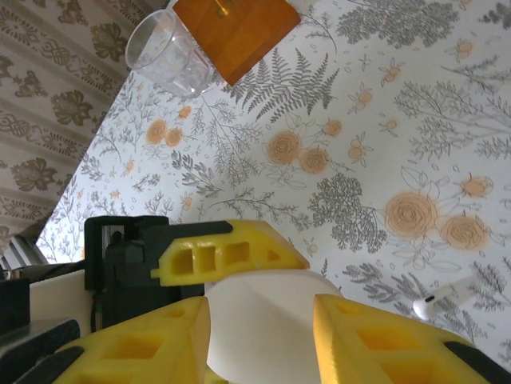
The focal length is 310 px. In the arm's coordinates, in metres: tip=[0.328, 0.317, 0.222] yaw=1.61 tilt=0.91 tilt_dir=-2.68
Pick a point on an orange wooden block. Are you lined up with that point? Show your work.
Orange wooden block: at (236, 31)
Where the gripper would land if lowered straight down: (293, 310)
Gap right in the image ≈ -0.120 m
Gap up in the image ≈ 0.349 m
Image right, in the arm's axes = (cos(yaw), sin(yaw)) = (cos(1.61), sin(1.61)) = (-0.039, 0.999)
Image up, in the arm's axes = (-sin(yaw), cos(yaw)) = (-0.999, -0.039)
Move = gap right * image right + gap up * image up = -0.120 * (-0.039, 0.999) + 0.349 * (-0.999, -0.039) = (-0.344, -0.133) m
New position = tip + move = (0.328, 0.317) + (-0.344, -0.133) = (-0.016, 0.184) m
Distance to move = sqrt((-0.344)^2 + (-0.133)^2) = 0.369 m
Lined up (within 0.02 m)? 0.369 >= 0.02, so no
